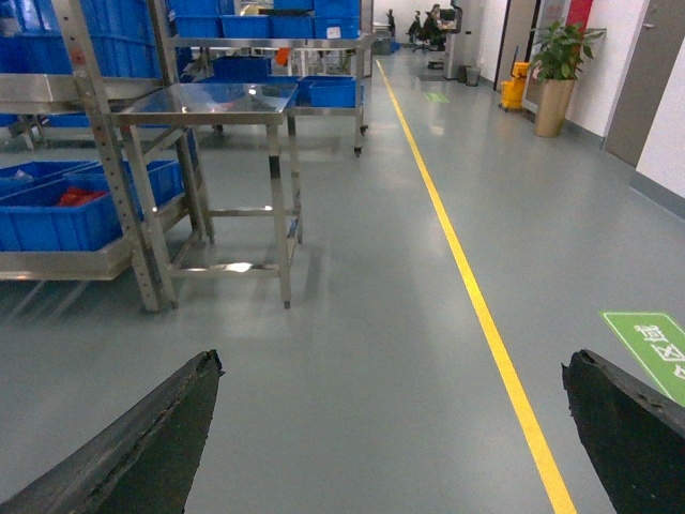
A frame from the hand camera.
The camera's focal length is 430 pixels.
Farther one, pixel (x=93, y=61) or pixel (x=32, y=63)?
A) pixel (x=32, y=63) B) pixel (x=93, y=61)
A) pixel (x=32, y=63)
Farther one, pixel (x=85, y=66) or pixel (x=173, y=130)?
A) pixel (x=85, y=66) B) pixel (x=173, y=130)
B) pixel (x=173, y=130)
Farther one, pixel (x=139, y=57) or pixel (x=131, y=425)?
A) pixel (x=131, y=425) B) pixel (x=139, y=57)
B) pixel (x=139, y=57)
Estimate depth: pixel (x=323, y=288).
A) 1.90 m B) 1.27 m
A) 1.90 m
Judging from the image, how far is pixel (x=93, y=61) from pixel (x=85, y=66)? (in meters)
0.04 m
